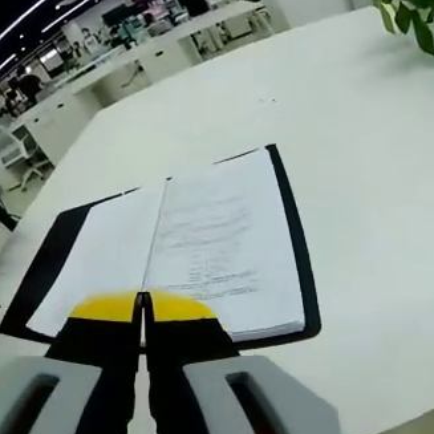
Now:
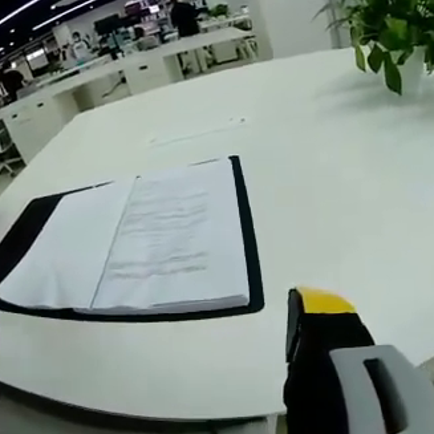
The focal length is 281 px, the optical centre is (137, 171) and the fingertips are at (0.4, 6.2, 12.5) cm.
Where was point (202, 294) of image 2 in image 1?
[253, 322]
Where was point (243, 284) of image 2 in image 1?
[297, 306]
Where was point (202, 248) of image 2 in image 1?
[249, 265]
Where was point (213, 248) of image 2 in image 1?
[260, 264]
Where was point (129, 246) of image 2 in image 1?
[166, 266]
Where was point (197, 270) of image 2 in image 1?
[245, 292]
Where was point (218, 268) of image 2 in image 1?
[268, 289]
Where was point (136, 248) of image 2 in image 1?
[174, 269]
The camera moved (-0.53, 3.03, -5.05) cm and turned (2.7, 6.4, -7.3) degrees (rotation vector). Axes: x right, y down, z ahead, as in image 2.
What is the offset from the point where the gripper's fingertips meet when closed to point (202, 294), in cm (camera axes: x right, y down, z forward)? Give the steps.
In image 1: (253, 322)
Lens distortion: too large to triangulate
Depth ≈ 27.0 cm
Right of the camera ≈ 6.8 cm
Down from the camera ≈ 13.0 cm
From the fingertips = (right, down, depth) - fingertips = (6.8, 13.0, 27.0) - (0.4, 6.2, 12.5) = (6.4, 6.8, 14.5) cm
Would the fingertips close on that exact spot? no
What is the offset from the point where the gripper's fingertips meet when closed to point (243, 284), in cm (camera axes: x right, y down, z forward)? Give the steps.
In image 1: (297, 306)
Lens distortion: too large to triangulate
Depth ≈ 26.1 cm
Right of the camera ≈ 11.1 cm
Down from the camera ≈ 11.9 cm
From the fingertips = (right, down, depth) - fingertips = (11.1, 11.9, 26.1) - (0.4, 6.2, 12.5) = (10.7, 5.7, 13.6) cm
Would the fingertips close on that exact spot? no
